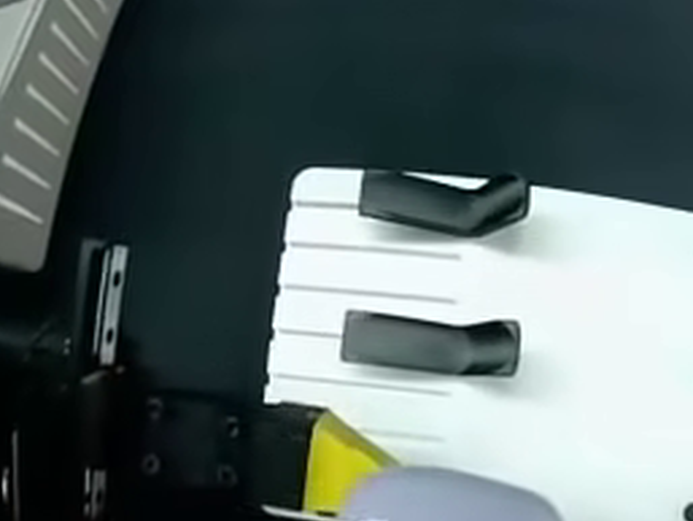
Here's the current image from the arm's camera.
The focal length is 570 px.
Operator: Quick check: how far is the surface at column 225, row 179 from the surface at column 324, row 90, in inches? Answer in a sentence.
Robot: The distance separating the surface at column 225, row 179 and the surface at column 324, row 90 is roughly 3in.
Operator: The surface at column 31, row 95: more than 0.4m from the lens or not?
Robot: No.
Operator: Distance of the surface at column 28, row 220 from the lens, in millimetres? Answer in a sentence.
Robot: From where the picture was taken, the surface at column 28, row 220 is about 275mm away.
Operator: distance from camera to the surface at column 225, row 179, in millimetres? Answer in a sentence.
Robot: The surface at column 225, row 179 is at a depth of 285mm.
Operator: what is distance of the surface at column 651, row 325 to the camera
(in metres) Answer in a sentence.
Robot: In camera coordinates, the surface at column 651, row 325 has a depth of 0.23m.
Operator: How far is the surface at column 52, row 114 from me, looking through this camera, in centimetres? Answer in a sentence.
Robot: Measured from the camera, the surface at column 52, row 114 is 29cm away.
